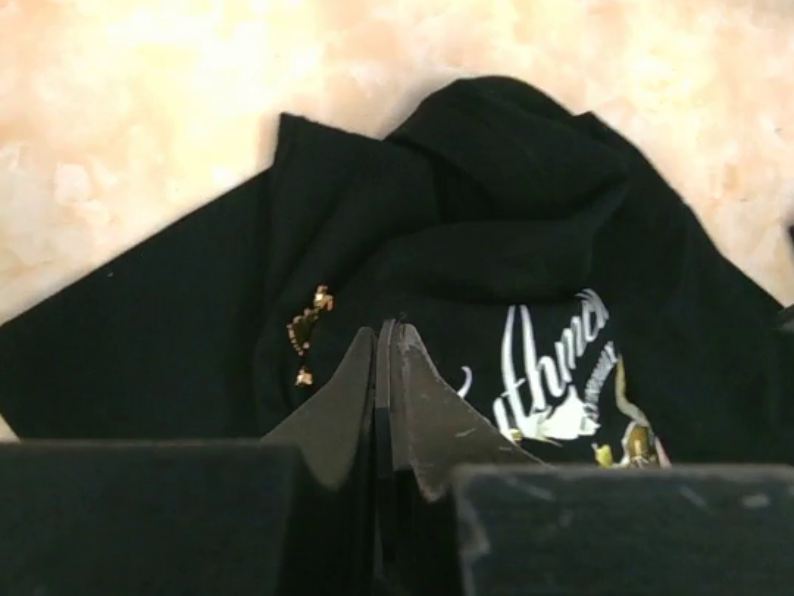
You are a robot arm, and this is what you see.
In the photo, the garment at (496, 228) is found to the right of the gripper.
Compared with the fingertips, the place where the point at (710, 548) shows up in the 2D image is lower.
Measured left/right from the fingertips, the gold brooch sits 36 millimeters left.
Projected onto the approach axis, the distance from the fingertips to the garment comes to 103 millimeters.
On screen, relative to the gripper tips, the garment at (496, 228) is higher.
